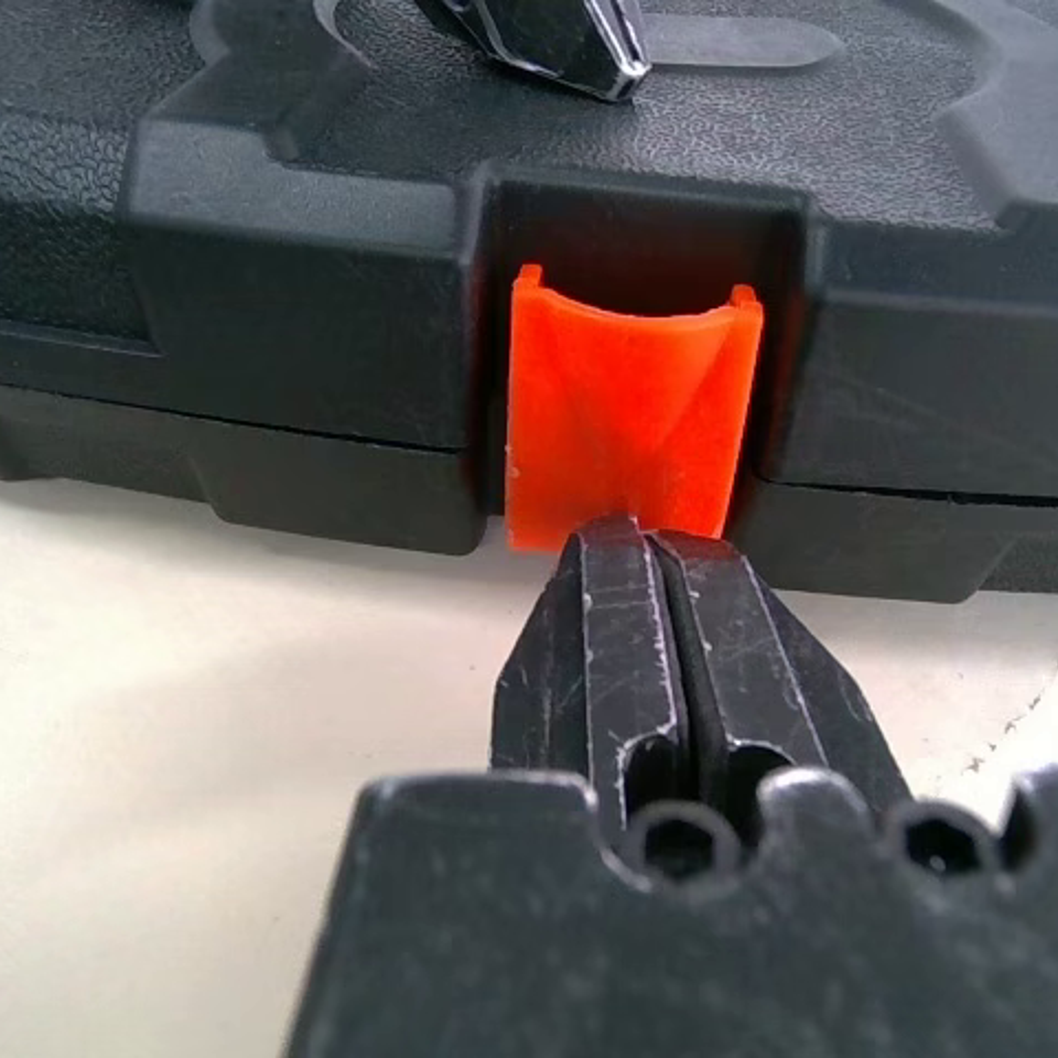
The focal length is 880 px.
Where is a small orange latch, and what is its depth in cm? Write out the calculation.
Location: (629, 406)
Edge pixels: (509, 405), (742, 423)
Size in pixels = sqrt((742 - 509)^2 + (423 - 405)^2) = 234 px
Real size ≈ 2.6 cm
Depth = focal length * real size / size in pixels = 880 * 2.6 / 234 = 9.8 cm
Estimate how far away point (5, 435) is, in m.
0.125
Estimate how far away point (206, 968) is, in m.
0.095
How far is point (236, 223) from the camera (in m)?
0.093
